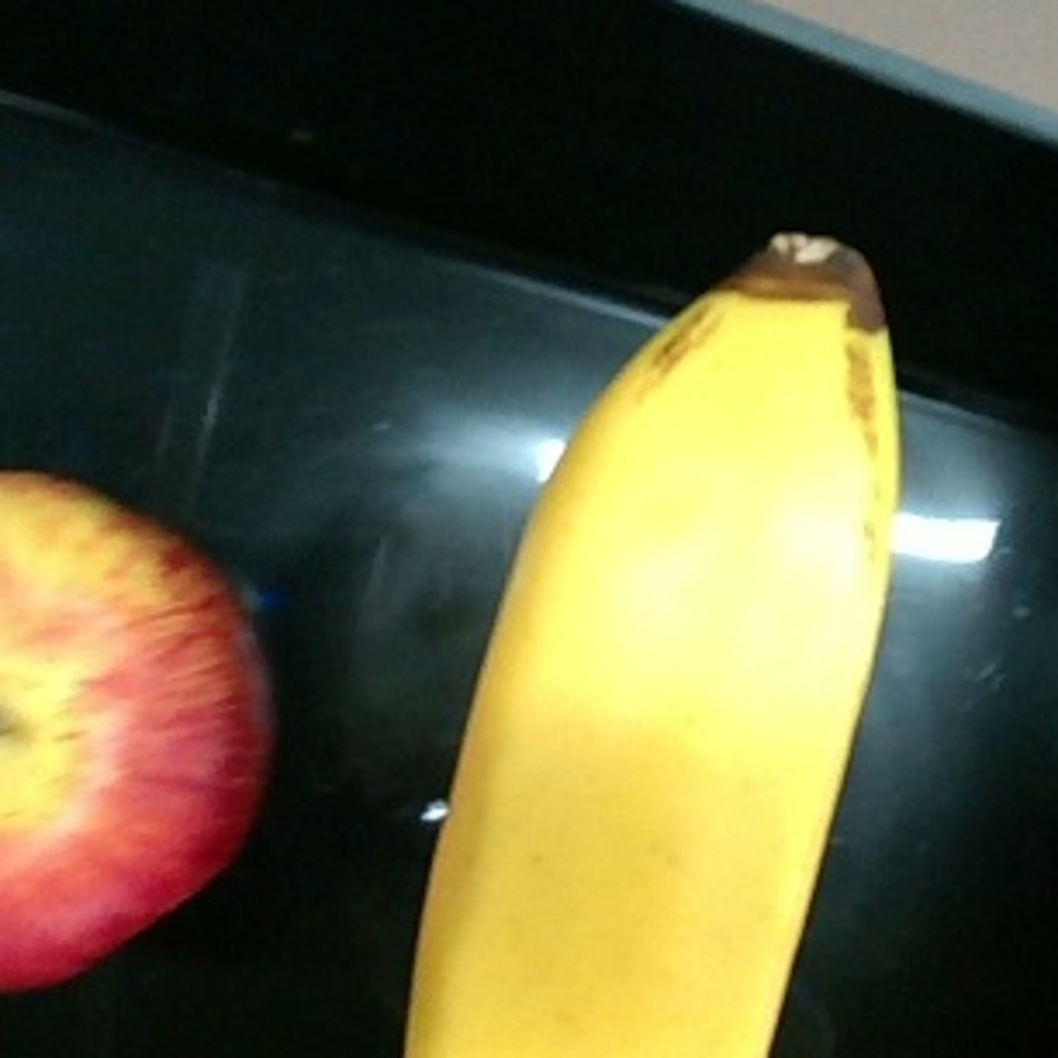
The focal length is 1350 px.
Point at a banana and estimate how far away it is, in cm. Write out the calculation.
Position in the image: (672, 682)
Edge pixels: (441, 840), (803, 916)
Apparent size = √((803 - 441)² + (916 - 840)²) = 370 px
Real size ≈ 3.5 cm
Depth = focal length · real size / apparent size = 1350 · 3.5 / 370 = 12.8 cm
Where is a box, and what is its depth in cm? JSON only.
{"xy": [250, 198], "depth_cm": 23.6}
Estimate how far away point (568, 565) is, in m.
0.120
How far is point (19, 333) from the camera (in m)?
0.229
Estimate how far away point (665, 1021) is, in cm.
12.3
